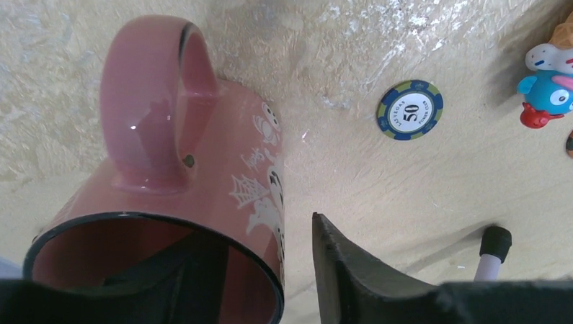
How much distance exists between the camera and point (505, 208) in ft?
0.788

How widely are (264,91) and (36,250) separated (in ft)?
0.435

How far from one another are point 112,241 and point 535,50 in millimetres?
221

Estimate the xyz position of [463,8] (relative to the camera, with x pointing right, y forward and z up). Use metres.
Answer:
(0.092, 0.162, 0.080)

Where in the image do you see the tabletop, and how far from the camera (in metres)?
(409, 35), 0.169 metres

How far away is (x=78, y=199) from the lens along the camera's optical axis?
0.091 m

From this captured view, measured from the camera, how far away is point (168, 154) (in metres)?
0.082

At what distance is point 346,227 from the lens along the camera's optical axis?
25.1 centimetres

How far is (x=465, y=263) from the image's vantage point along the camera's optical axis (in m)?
0.278

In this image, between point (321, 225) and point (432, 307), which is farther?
point (321, 225)

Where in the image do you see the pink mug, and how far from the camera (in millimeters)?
(193, 172), 100 millimeters

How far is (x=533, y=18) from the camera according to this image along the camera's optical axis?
164 millimetres

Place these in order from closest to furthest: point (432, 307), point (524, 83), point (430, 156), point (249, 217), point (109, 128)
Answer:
point (432, 307)
point (109, 128)
point (249, 217)
point (524, 83)
point (430, 156)

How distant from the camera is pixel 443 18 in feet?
0.539

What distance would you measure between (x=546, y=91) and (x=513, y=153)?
6.8 centimetres

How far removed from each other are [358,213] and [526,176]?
0.407 feet

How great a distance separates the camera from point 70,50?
173 millimetres

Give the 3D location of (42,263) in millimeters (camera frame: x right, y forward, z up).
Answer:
(-78, 97, -32)
